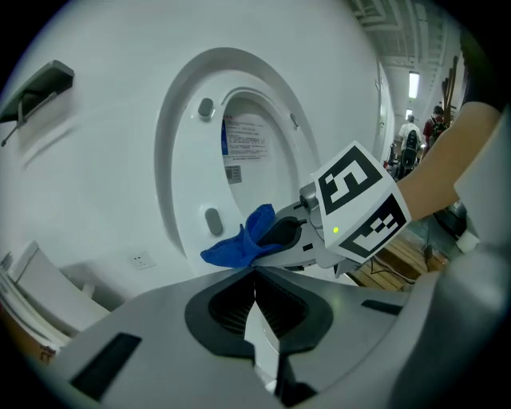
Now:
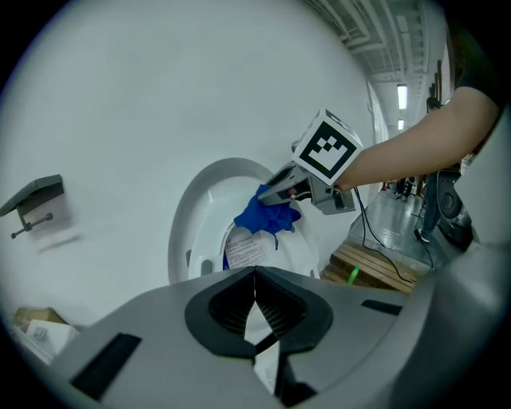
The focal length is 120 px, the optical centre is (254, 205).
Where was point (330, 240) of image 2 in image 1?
hidden
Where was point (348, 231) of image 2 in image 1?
hidden
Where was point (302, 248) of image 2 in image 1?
[306, 150]
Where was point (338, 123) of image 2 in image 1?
moved
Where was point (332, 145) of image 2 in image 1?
moved
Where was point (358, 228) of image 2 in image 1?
hidden
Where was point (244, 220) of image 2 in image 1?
moved
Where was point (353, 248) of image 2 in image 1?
hidden
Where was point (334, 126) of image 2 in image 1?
moved
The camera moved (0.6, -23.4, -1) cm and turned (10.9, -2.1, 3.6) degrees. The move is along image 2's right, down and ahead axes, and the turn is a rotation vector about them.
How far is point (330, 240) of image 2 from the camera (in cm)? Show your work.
Same point in image 1: hidden, so can't triangulate
Depth by eye ≈ 86.8 cm
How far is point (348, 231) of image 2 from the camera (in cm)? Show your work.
Same point in image 1: hidden, so can't triangulate
Depth by eye ≈ 111.3 cm
